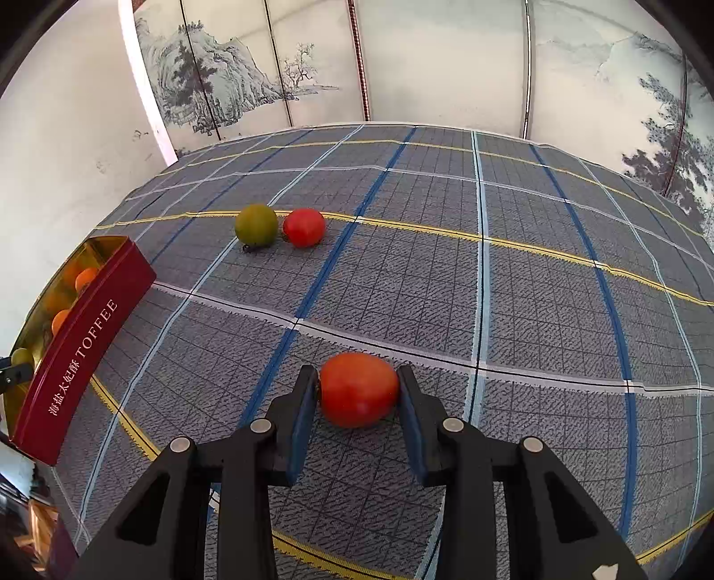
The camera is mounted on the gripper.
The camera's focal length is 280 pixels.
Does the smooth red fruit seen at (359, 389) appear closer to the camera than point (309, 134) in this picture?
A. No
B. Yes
B
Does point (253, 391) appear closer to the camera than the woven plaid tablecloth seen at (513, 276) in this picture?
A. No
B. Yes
B
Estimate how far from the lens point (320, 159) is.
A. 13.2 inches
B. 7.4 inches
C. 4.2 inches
A
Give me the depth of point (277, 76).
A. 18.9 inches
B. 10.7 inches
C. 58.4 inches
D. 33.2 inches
D
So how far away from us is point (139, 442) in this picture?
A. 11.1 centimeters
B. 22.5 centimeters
A
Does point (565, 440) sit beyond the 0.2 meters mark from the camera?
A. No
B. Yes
A
